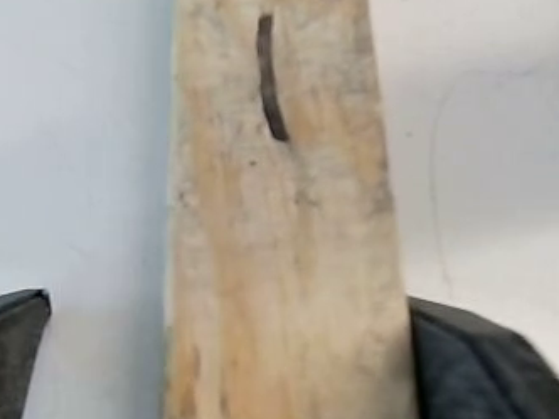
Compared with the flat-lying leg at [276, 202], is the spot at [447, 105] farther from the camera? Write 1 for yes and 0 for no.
1
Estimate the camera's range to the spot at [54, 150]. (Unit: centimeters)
10.5 centimeters, roughly.
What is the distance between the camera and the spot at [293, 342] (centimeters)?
7.9 centimeters or so.
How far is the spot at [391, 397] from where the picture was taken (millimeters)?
Its depth is about 78 millimeters.
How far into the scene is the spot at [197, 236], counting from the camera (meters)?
The camera is 0.082 meters from the spot at [197, 236].
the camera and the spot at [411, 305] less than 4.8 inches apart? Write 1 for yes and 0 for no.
1
